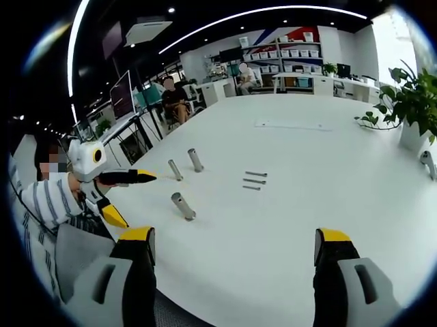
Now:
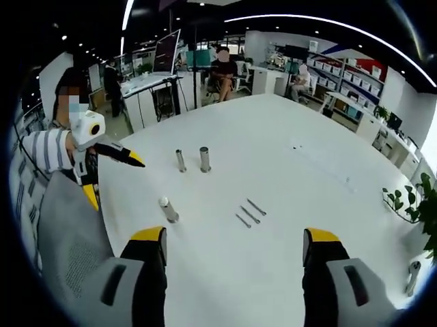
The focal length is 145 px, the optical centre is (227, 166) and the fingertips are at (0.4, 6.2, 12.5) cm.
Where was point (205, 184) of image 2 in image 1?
[204, 179]
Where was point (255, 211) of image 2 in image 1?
[257, 177]
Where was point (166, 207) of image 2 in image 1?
[181, 201]
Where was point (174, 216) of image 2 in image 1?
[191, 214]
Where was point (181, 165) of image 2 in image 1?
[178, 174]
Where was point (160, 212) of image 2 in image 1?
[177, 212]
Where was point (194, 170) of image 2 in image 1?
[190, 174]
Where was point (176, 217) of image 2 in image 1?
[193, 214]
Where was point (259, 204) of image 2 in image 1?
[257, 170]
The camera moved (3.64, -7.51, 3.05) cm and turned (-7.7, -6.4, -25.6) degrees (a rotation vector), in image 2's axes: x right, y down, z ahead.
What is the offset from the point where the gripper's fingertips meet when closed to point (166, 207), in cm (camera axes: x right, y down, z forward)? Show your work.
Same point in image 1: (181, 201)
Lens distortion: too large to triangulate
Estimated depth ≈ 21.5 cm
Right of the camera ≈ -10.0 cm
Down from the camera ≈ 6.7 cm
From the fingertips = (right, down, depth) − fingertips = (-10.0, 6.7, 21.5) − (0.4, 6.2, 12.5) = (-10.4, 0.5, 9.0) cm
Between the fingers? no
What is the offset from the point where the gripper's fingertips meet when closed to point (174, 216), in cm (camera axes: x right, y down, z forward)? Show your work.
Same point in image 1: (191, 214)
Lens distortion: too large to triangulate
Estimated depth ≈ 24.6 cm
Right of the camera ≈ -10.0 cm
Down from the camera ≈ 9.5 cm
From the fingertips = (right, down, depth) − fingertips = (-10.0, 9.5, 24.6) − (0.4, 6.2, 12.5) = (-10.4, 3.3, 12.1) cm
Between the fingers? no
